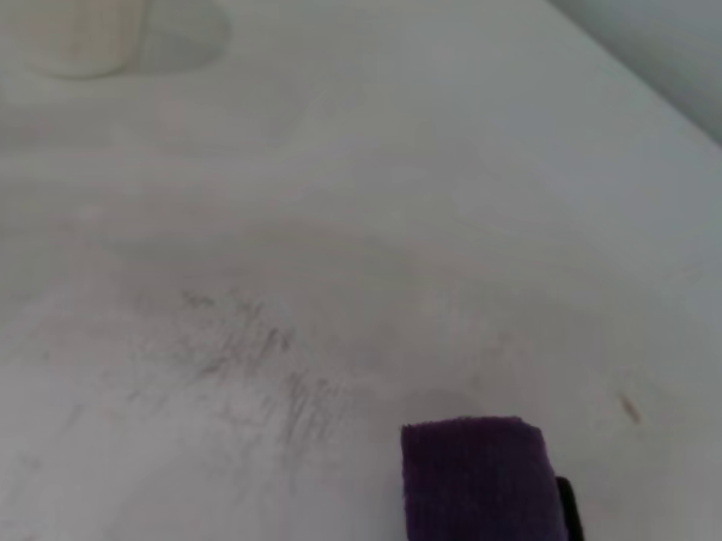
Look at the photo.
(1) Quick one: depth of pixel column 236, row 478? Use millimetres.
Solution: 218
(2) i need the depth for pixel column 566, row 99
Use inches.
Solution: 14.5
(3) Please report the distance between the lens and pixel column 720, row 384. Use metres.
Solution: 0.277
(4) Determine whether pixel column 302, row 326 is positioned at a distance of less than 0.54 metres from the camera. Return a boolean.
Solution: True
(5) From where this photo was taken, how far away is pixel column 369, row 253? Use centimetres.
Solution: 28.0
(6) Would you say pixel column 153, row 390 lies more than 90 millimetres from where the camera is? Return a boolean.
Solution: True
